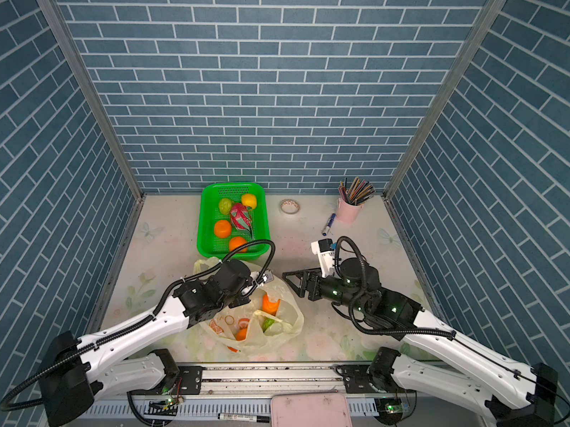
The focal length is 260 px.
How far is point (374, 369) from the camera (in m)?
0.67
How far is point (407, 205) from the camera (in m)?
1.14
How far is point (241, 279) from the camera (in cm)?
58.3
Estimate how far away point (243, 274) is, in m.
0.58
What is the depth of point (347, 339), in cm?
82.9
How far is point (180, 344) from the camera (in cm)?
81.9
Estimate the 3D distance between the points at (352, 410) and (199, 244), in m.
0.67
